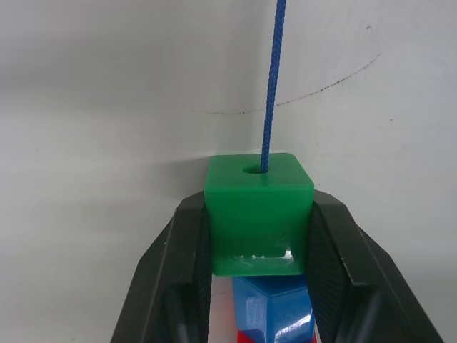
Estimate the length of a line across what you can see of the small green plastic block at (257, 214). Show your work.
Real size ≈ 2.7 cm
Edge pixels: (209, 216), (310, 213)
Size in pixels = √((310 - 209)² + (216 - 213)²) = 101 px
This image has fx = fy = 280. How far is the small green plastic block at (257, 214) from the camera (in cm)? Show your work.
Depth = focal length · real size / size in pixels = 280 · 2.7 / 101 = 7.5 cm
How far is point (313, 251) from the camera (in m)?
0.074
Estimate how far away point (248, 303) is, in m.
0.099
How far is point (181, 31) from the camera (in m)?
0.086
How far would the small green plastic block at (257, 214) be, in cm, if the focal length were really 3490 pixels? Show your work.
Depth = focal length · real size / size in pixels = 3490 · 2.7 / 101 = 93.3 cm
